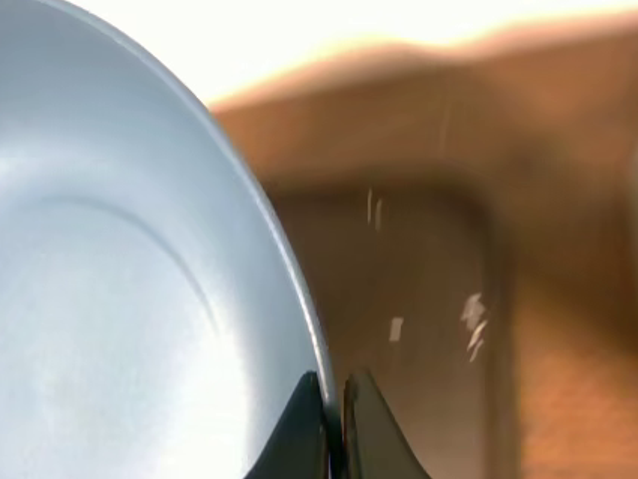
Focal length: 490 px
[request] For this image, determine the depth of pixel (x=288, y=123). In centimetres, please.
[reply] 37.2
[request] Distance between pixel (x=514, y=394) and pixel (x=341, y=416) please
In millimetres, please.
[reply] 199
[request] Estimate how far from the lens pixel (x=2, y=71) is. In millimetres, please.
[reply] 125
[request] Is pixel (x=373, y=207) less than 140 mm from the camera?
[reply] No.
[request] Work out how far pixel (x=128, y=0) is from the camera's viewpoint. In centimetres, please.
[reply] 33.6
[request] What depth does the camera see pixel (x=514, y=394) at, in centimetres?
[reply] 24.5
